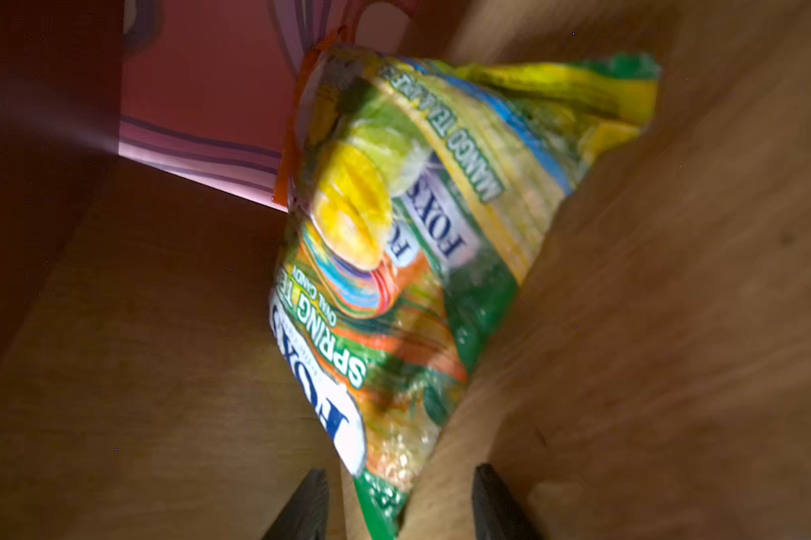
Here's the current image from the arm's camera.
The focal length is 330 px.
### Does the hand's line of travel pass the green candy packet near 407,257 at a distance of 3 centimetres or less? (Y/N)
N

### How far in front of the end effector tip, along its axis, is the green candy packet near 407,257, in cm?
3.0

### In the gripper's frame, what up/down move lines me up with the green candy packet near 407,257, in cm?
5.3 up

